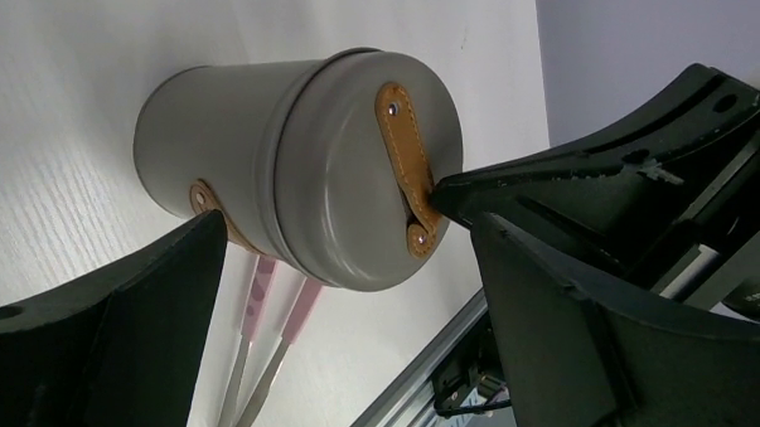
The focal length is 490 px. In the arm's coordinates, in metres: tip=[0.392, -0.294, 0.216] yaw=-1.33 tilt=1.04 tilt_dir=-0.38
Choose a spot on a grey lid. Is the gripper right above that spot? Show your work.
Grey lid: pixel (340, 209)
Going straight down, the gripper lands at: (114, 166)
Offset right in the picture ~ 0.025 m
Offset up in the picture ~ -0.004 m
Picture right, in the arm's axes = (cos(yaw), sin(yaw)) = (cos(-1.33), sin(-1.33)) = (0.238, -0.971)
Picture up, in the arm's axes = (-sin(yaw), cos(yaw)) = (0.971, 0.238)
Move = offset right * picture right + offset up * picture up = 0.025 * (0.238, -0.971) + (-0.004) * (0.971, 0.238) = (0.002, -0.025) m
New position = tip + move = (0.392, -0.294) + (0.002, -0.025) = (0.394, -0.319) m
Length of the move = sqrt(0.002**2 + (-0.025)**2) = 0.025 m
Lined up (within 0.02 m)? 0.025 >= 0.02, so no
